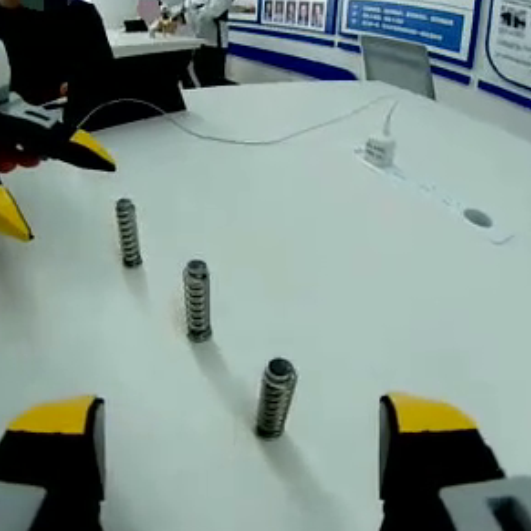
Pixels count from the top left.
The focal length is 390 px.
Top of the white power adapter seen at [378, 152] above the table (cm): 4.0
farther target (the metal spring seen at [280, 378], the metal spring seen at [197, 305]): metal spring seen at [197, 305]
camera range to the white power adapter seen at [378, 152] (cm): 49.4
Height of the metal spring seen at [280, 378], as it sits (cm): 5.7
